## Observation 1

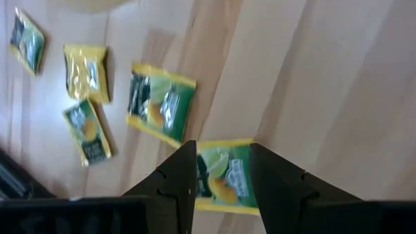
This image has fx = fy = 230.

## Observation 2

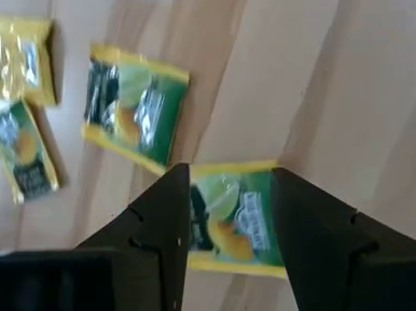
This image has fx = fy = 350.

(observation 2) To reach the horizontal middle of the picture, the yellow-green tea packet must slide right.
